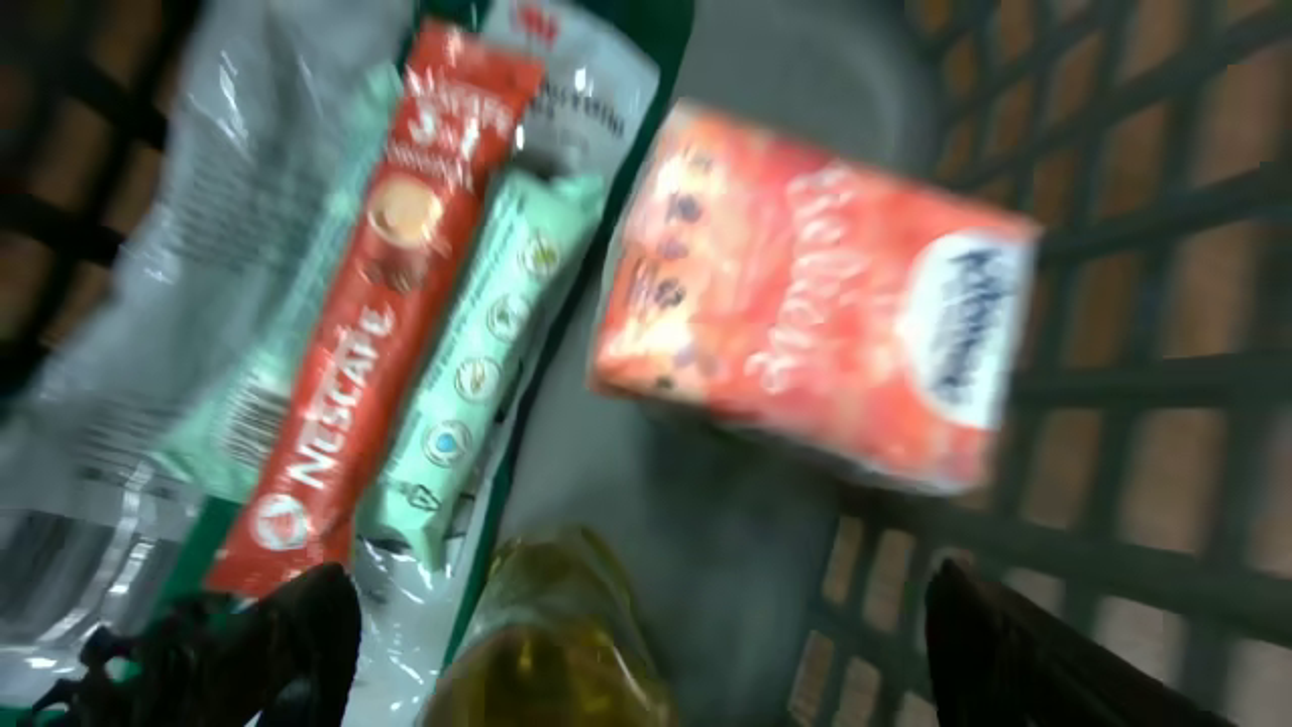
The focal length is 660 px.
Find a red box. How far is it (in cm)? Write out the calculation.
Location: (808, 322)
Endpoints: (621, 238), (1010, 373)
Apparent size = √((1010 − 621)² + (373 − 238)²) = 412 px
True size ≈ 7.4 cm
Depth = focal length × true size / apparent size = 660 × 7.4 / 412 = 11.9 cm
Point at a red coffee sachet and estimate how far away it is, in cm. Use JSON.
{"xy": [366, 346], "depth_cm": 16.3}
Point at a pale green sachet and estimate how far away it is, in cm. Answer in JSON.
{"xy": [477, 364], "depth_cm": 17.7}
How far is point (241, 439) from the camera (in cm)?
16.6
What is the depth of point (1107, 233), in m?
0.146
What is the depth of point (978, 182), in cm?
20.1
